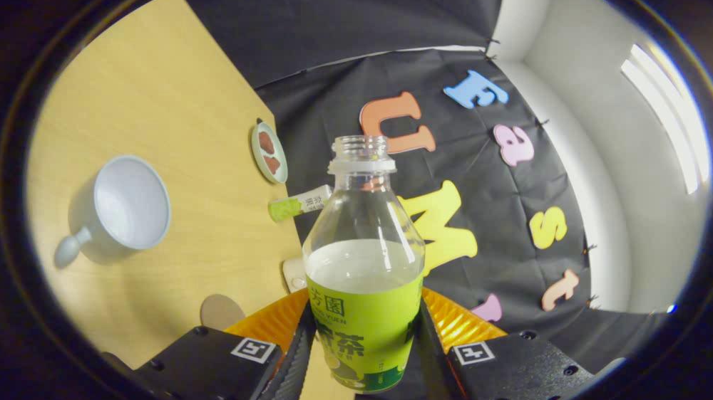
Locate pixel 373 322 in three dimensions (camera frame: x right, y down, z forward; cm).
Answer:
(0.7, 6.6, 9.3)

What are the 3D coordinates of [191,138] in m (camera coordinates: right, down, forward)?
(-0.329, -0.136, 0.349)

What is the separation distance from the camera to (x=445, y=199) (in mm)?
821

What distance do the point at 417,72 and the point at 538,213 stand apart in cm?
96.6

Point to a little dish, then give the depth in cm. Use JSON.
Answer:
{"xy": [269, 151], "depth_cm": 73.5}

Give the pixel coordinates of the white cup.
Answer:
(125, 206)

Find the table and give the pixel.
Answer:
[178,114]

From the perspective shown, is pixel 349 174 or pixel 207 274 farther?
pixel 207 274

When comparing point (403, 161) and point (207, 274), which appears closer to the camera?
point (207, 274)

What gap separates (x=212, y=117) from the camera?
1.463 ft

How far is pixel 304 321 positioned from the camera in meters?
0.101

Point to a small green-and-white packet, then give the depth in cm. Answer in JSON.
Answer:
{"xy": [299, 205], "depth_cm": 59.9}

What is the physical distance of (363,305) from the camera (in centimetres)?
9.2

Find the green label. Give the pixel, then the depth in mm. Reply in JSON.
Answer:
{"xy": [363, 334], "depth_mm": 94}

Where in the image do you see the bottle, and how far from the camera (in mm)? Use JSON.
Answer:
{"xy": [363, 292], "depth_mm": 91}

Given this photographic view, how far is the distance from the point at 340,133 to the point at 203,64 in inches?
23.70

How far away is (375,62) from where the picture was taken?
92.5cm

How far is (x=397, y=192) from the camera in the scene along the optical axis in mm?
829

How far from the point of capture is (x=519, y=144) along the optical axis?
2.842ft

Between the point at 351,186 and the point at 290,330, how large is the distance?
87mm

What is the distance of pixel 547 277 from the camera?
70.4cm

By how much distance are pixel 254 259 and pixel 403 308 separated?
47.8 centimetres

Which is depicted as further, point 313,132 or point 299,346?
point 313,132
